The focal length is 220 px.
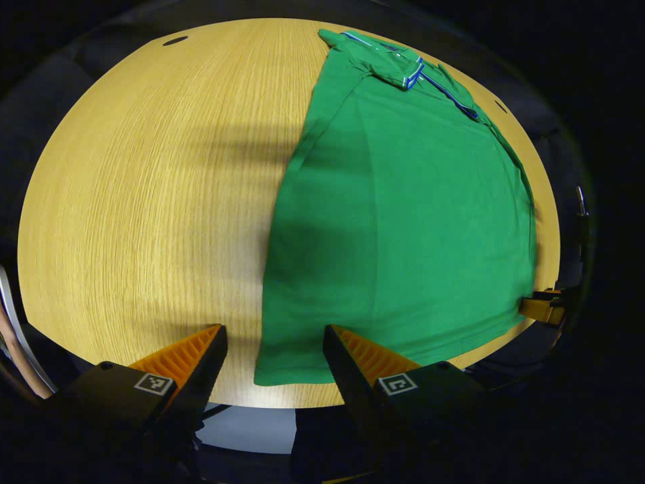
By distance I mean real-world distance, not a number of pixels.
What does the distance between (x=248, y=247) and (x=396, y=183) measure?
12.6 cm

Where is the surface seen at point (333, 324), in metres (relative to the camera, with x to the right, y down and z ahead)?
(0.010, 0.065, 0.140)

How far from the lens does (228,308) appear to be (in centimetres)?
12.7

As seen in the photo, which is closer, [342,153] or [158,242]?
[158,242]

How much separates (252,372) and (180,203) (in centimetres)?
15.2

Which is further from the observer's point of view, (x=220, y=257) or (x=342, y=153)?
(x=342, y=153)

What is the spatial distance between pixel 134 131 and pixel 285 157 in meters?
0.149

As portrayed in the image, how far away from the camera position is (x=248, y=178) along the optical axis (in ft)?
0.451

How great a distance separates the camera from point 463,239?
0.174 metres

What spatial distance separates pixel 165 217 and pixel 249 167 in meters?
0.073

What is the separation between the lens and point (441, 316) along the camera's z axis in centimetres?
16.1

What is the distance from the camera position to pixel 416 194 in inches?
6.49

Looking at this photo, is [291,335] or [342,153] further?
[342,153]

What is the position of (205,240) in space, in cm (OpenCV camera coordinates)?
(-7.6, -0.2, 12.7)

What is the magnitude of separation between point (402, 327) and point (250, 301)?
0.387ft

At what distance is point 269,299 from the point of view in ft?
0.435

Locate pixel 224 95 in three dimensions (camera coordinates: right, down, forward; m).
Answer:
(-0.080, -0.156, 0.138)

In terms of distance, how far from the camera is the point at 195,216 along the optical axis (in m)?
0.126

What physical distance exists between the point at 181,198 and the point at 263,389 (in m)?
0.178

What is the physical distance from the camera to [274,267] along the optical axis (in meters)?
0.135

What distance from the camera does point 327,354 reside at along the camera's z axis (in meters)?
0.131
